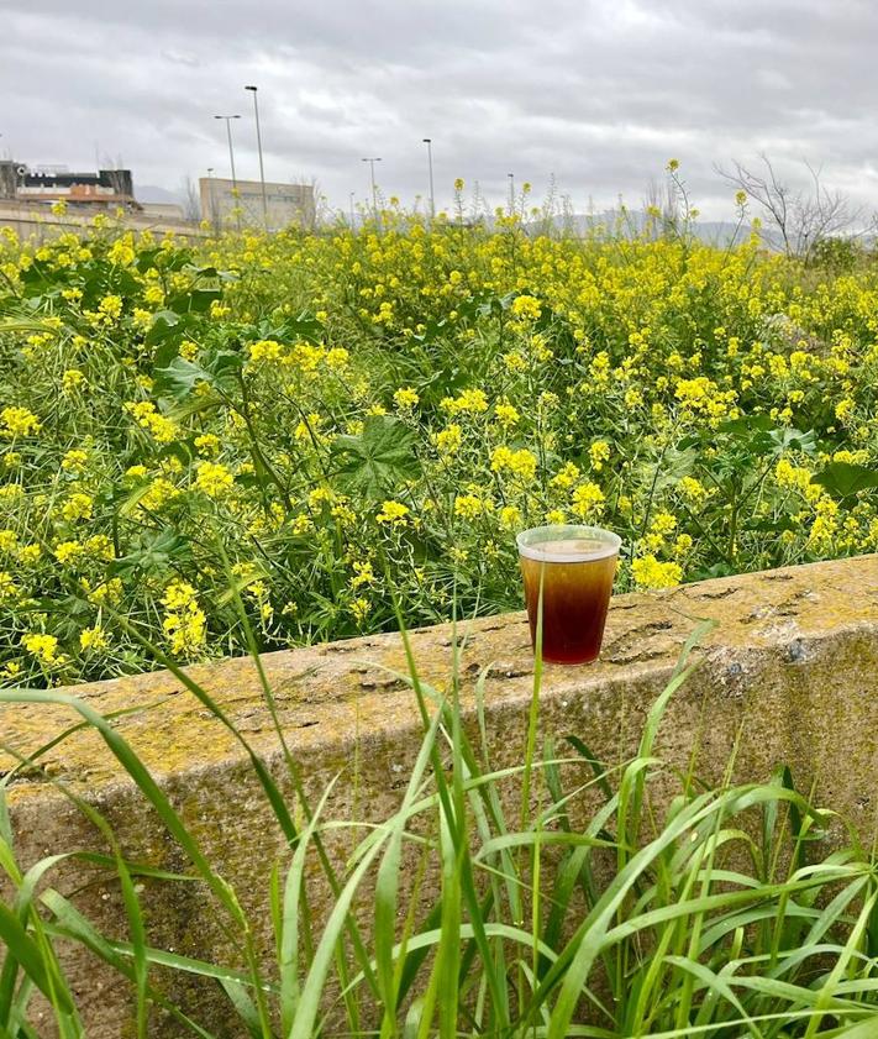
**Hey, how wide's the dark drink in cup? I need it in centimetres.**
Roughly 7.2 cm.

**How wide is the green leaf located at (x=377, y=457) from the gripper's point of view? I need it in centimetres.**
Roughly 10.2 cm.

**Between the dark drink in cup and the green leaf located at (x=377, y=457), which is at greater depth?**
The green leaf.

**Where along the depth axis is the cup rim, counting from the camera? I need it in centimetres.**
Roughly 118.9 cm.

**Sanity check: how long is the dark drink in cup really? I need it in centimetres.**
Roughly 11.4 cm.

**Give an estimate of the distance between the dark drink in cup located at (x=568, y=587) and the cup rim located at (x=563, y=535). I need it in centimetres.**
Roughly 7.0 cm.

